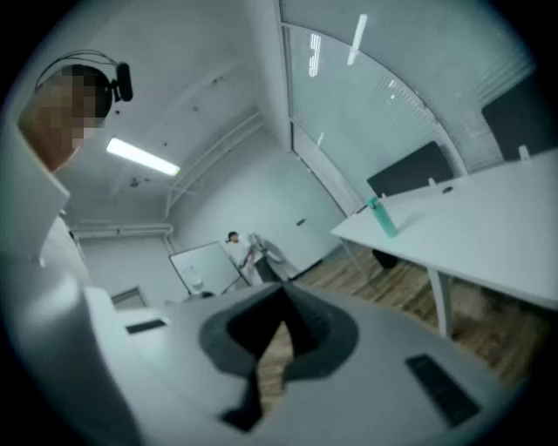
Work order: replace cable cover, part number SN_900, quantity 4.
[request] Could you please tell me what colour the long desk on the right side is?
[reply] White.
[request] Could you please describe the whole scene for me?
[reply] This is a wide-angle, tilted view of a bright indoor room with pale walls, a strip light on the ceiling and a whiteboard in the background. A person wearing something on their head is close by on the left, and another person stands farther back. On the right there is a long desk with dark screens, and a dark gripper is visible at the bottom.
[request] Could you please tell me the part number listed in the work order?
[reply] The part number listed is SN_900.
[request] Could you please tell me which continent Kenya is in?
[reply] Africa.
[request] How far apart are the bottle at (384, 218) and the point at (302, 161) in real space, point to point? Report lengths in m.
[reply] ~2.45 meters
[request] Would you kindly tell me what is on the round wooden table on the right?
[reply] The table there is white, not wooden or round.
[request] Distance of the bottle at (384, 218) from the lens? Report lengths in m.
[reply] ~0.54 meters
